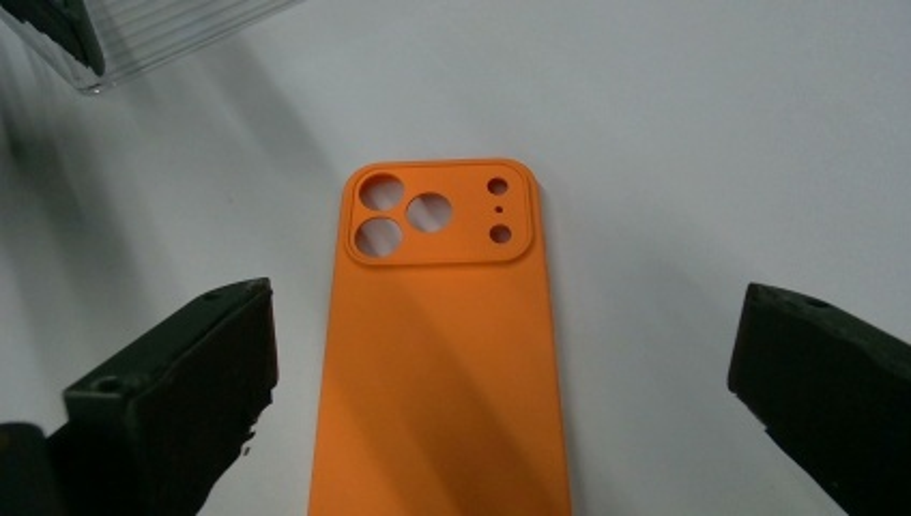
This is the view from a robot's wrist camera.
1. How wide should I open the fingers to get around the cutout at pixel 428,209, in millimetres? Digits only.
16
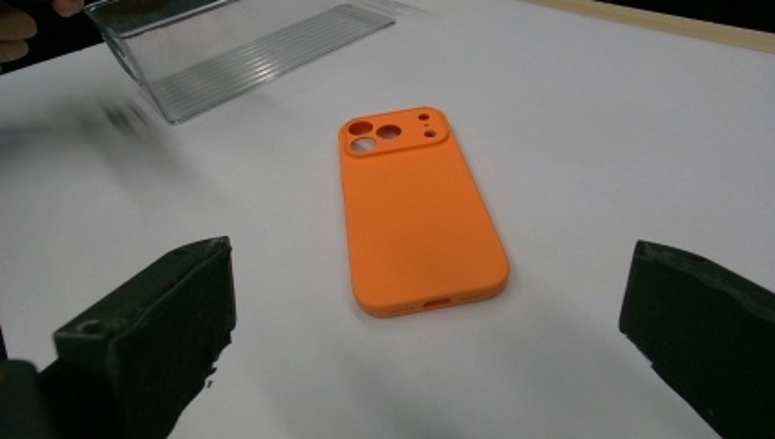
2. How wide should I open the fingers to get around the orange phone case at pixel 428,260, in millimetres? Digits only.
73
